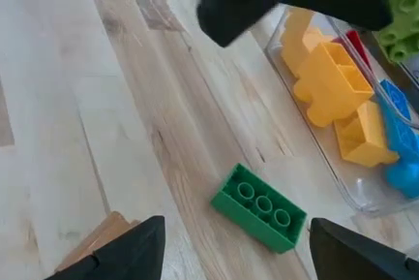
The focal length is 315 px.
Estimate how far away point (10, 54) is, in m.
0.23
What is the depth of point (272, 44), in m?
0.36
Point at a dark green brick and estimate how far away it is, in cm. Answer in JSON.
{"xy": [260, 222], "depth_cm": 21.4}
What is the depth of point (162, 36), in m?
0.31
